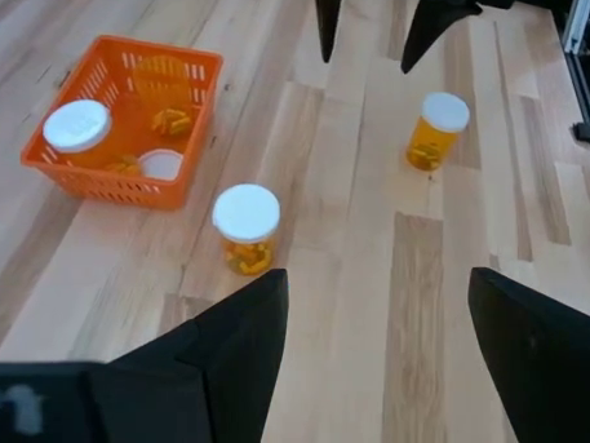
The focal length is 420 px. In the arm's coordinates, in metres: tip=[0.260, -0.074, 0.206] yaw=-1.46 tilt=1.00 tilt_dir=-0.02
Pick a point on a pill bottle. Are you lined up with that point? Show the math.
Pill bottle: at (245, 208)
Spot straight below the gripper: (296, 429)
Offset right in the picture ~ -0.052 m
Offset up in the picture ~ 0.124 m
Picture right, in the arm's axes = (cos(yaw), sin(yaw)) = (cos(-1.46), sin(-1.46)) = (0.111, -0.994)
Picture up, in the arm's axes = (-sin(yaw), cos(yaw)) = (0.994, 0.111)
Move = offset right * picture right + offset up * picture up = -0.052 * (0.111, -0.994) + 0.124 * (0.994, 0.111) = (0.117, 0.065) m
New position = tip + move = (0.260, -0.074) + (0.117, 0.065) = (0.377, -0.009) m
Length of the move = sqrt(0.117**2 + 0.065**2) = 0.134 m
Lined up (within 0.02 m)? 0.134 >= 0.02, so no
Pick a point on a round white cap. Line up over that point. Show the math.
Round white cap: at (447, 114)
Spot straight below the gripper: (296, 429)
Offset right in the picture ~ 0.108 m
Offset up in the picture ~ 0.248 m
Picture right, in the arm's axes = (cos(yaw), sin(yaw)) = (cos(-1.46), sin(-1.46)) = (0.111, -0.994)
Picture up, in the arm's axes = (-sin(yaw), cos(yaw)) = (0.994, 0.111)
Move = offset right * picture right + offset up * picture up = 0.108 * (0.111, -0.994) + 0.248 * (0.994, 0.111) = (0.259, -0.080) m
New position = tip + move = (0.260, -0.074) + (0.259, -0.080) = (0.519, -0.154) m
Length of the move = sqrt(0.259**2 + (-0.080)**2) = 0.271 m
Lined up before the move (within 0.02 m)? 0.271 >= 0.02, so no
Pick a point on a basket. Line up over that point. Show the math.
Basket: at (100, 82)
Spot straight below the gripper: (296, 429)
Offset right in the picture ~ -0.200 m
Offset up in the picture ~ 0.264 m
Picture right, in the arm's axes = (cos(yaw), sin(yaw)) = (cos(-1.46), sin(-1.46)) = (0.111, -0.994)
Picture up, in the arm's axes = (-sin(yaw), cos(yaw)) = (0.994, 0.111)
Move = offset right * picture right + offset up * picture up = -0.200 * (0.111, -0.994) + 0.264 * (0.994, 0.111) = (0.240, 0.228) m
New position = tip + move = (0.260, -0.074) + (0.240, 0.228) = (0.500, 0.154) m
Length of the move = sqrt(0.240**2 + 0.228**2) = 0.331 m
Lined up before the move (within 0.02 m)? 0.331 >= 0.02, so no
